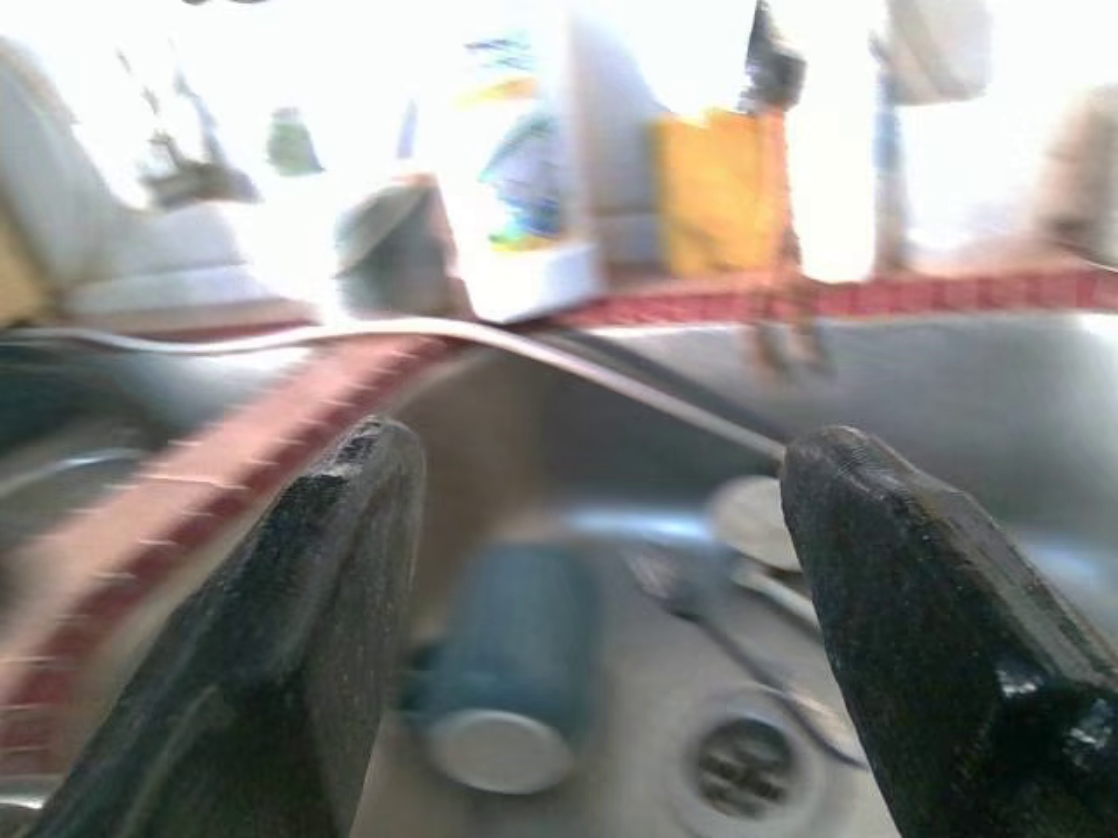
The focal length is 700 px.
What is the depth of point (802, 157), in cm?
35.5
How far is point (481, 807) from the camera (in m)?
0.332
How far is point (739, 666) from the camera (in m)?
0.368
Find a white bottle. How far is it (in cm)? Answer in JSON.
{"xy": [502, 109], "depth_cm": 37.6}
